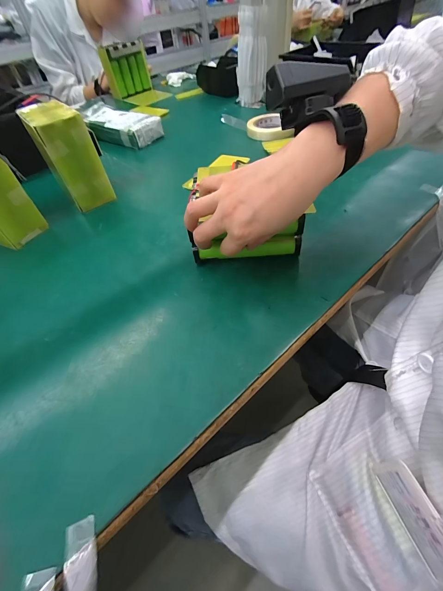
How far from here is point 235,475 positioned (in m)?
0.354

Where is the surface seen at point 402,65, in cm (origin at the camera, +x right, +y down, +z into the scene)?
(15.5, -19.7, 22.7)

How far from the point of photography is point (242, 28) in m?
0.660

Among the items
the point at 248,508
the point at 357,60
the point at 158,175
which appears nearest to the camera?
the point at 248,508

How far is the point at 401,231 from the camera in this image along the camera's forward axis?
1.250ft

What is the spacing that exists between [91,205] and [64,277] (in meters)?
0.162

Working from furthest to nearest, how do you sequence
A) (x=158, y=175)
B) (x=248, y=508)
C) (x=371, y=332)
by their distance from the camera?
1. (x=158, y=175)
2. (x=371, y=332)
3. (x=248, y=508)

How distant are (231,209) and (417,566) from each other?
1.347 feet

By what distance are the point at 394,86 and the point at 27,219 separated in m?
0.517

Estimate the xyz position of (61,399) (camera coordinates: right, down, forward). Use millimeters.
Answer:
(-236, 153, 390)

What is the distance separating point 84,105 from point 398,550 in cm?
138.9

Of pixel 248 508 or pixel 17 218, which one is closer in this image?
pixel 248 508

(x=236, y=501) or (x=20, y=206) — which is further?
(x=20, y=206)

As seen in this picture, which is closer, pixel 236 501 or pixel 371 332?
pixel 236 501

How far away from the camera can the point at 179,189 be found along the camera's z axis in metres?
0.517

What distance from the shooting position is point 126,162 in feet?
2.074

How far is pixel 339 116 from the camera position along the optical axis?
212 millimetres

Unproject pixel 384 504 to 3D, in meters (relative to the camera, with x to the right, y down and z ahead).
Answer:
(0.185, 0.236, 0.299)

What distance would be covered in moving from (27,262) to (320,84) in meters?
0.477

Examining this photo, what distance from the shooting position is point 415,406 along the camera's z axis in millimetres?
262

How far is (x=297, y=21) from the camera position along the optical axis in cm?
131.8

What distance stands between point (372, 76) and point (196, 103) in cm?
80.9

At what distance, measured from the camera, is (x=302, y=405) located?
2.959ft
